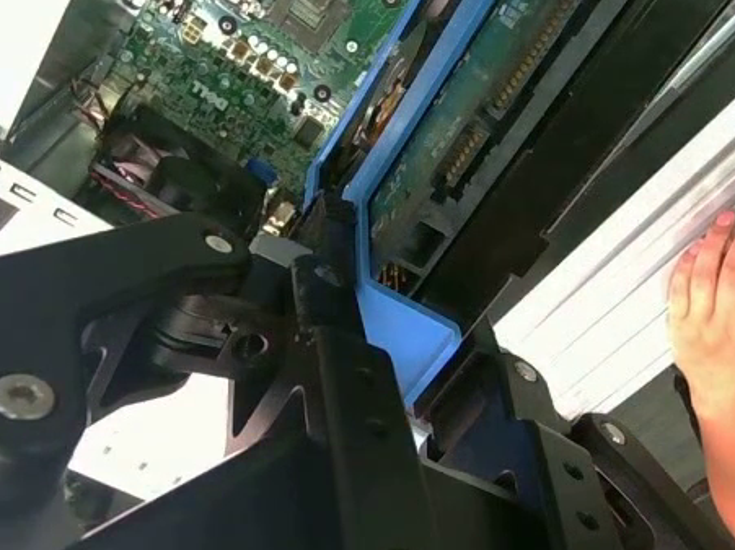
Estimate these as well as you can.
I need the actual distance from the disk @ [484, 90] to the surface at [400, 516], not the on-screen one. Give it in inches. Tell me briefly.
The direct distance between the disk @ [484, 90] and the surface at [400, 516] works out to 3.1 inches.
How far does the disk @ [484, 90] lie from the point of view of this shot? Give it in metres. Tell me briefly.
The disk @ [484, 90] is at a depth of 0.118 metres.
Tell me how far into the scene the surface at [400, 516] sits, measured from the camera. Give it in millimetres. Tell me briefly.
The distance between the lens and the surface at [400, 516] is 68 millimetres.
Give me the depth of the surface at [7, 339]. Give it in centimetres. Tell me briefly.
The range from the camera to the surface at [7, 339] is 7.0 centimetres.
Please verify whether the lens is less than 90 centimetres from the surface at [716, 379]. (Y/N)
Y
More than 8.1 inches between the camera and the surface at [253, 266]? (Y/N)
N
